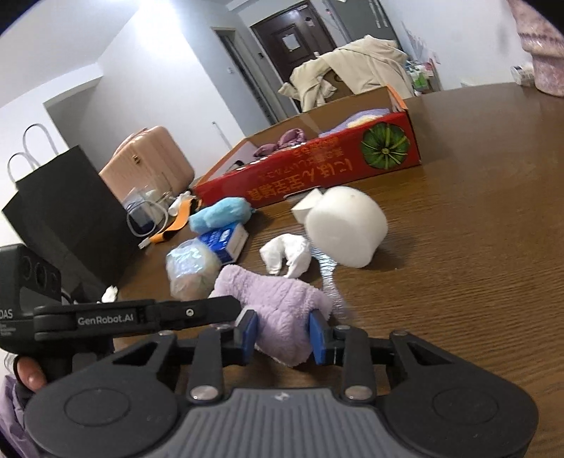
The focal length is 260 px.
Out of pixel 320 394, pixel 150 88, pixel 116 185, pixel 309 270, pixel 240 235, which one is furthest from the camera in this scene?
pixel 150 88

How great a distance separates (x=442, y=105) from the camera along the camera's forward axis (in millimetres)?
378

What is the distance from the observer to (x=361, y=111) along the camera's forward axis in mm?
419

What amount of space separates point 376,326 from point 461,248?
88mm

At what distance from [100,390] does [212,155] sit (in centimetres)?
319.4

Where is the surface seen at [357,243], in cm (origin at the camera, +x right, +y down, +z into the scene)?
(5.2, -0.8, 18.0)

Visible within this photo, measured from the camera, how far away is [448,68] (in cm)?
102.0

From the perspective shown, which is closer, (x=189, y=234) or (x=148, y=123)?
(x=189, y=234)

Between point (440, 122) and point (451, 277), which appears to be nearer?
point (451, 277)

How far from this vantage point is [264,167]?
323 mm

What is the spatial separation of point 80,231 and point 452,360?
59.9 centimetres

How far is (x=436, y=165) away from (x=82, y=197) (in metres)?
0.661

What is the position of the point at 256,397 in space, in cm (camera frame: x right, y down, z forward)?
(-0.7, 3.5, 5.7)

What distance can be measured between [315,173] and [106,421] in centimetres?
31.4

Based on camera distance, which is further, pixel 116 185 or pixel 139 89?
pixel 139 89

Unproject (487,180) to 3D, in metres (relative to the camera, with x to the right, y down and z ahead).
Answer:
(0.199, -0.072, 0.191)

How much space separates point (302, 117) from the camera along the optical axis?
46.5 cm

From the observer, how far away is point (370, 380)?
0.210 feet

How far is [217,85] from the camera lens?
233.8 centimetres

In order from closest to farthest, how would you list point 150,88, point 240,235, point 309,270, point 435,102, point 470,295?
point 470,295, point 309,270, point 240,235, point 435,102, point 150,88

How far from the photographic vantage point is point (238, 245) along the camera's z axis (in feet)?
0.997

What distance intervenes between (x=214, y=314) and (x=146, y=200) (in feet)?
1.824

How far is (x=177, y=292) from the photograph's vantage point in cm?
23.9
